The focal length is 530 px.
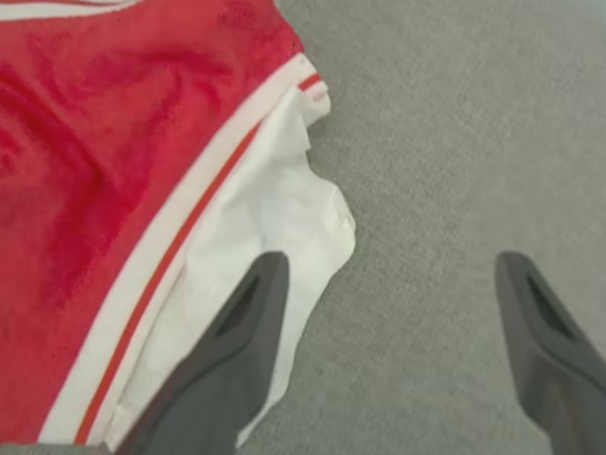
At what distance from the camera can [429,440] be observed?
0.22 metres

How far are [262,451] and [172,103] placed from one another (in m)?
0.14

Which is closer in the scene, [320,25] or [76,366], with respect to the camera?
[76,366]

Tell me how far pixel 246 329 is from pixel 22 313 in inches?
4.99

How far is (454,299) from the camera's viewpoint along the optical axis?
9.10 inches

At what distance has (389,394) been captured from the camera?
0.708 ft

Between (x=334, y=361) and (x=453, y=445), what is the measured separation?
0.218ft

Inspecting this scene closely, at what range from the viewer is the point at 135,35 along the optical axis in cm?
19.6

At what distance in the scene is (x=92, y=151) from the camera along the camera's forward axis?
19.3 cm

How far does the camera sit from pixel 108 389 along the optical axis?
189mm

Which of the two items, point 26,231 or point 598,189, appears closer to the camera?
point 26,231

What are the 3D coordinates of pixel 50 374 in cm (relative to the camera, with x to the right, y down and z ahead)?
(-8.4, 4.9, 18.6)

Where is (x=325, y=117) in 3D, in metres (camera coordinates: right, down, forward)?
(0.010, -0.049, 0.235)

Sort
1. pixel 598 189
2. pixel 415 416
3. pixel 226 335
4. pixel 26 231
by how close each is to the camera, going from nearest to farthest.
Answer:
pixel 226 335 < pixel 26 231 < pixel 415 416 < pixel 598 189

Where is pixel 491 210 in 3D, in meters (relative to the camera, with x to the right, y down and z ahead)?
(0.092, -0.009, 0.246)

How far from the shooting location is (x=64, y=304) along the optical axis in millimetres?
189

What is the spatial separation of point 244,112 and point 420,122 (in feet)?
0.30

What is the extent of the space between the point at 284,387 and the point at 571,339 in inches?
5.53

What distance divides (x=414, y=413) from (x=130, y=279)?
0.13 meters

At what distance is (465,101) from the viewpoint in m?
0.26

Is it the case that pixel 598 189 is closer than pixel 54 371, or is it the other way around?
pixel 54 371

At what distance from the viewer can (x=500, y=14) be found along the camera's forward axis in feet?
0.93

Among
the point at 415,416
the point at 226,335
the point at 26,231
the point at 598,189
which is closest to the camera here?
the point at 226,335
